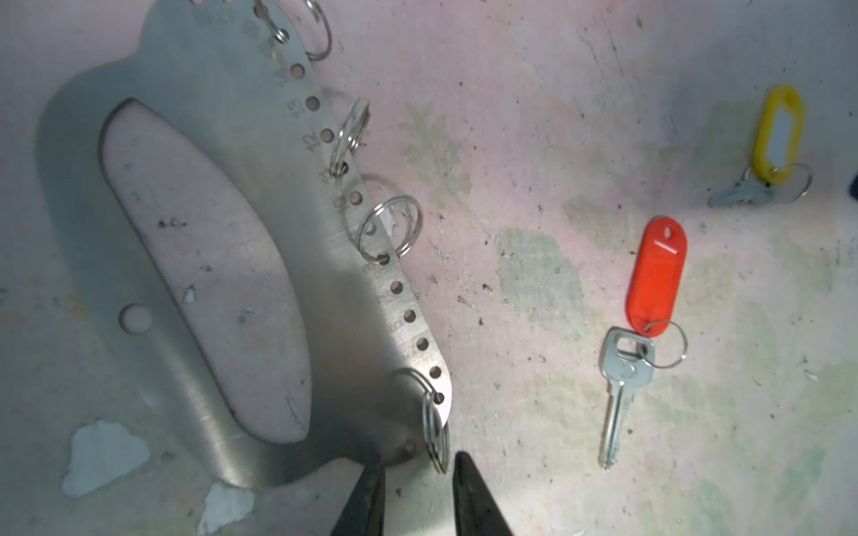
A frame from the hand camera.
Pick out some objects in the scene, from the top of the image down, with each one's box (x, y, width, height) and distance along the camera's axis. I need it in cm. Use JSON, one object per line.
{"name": "metal plate with holes", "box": [36, 0, 416, 487], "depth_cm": 9.2}
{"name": "metal key ring", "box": [329, 97, 41, 81], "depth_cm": 9.8}
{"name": "silver key", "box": [708, 168, 66, 39], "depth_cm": 14.0}
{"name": "red key tag", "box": [626, 217, 61, 121], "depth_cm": 12.5}
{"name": "silver key", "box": [599, 327, 56, 143], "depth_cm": 12.2}
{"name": "metal key ring", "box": [391, 368, 59, 106], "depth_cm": 10.4}

